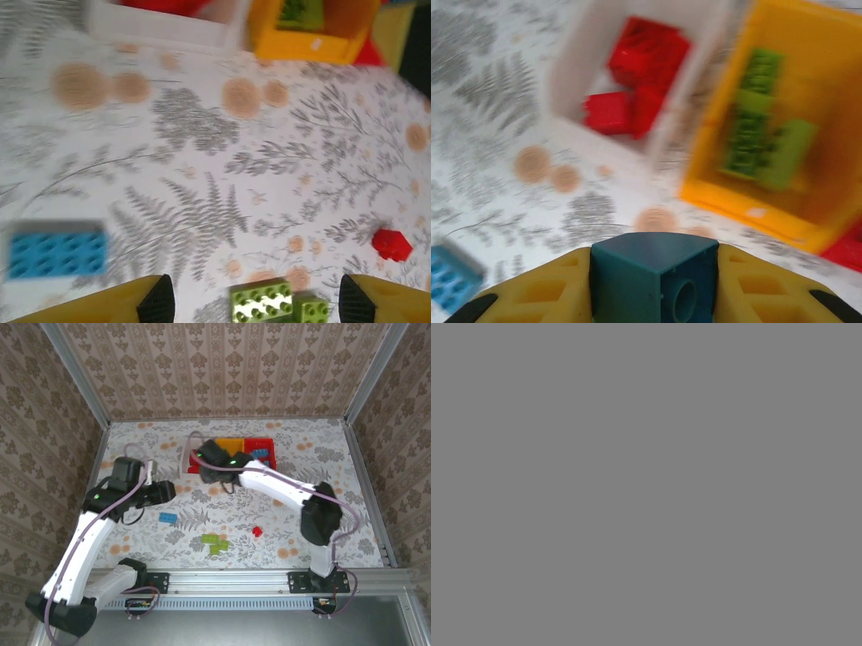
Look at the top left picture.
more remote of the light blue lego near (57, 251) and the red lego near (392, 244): red lego
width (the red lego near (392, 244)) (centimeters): 5
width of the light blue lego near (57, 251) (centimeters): 3
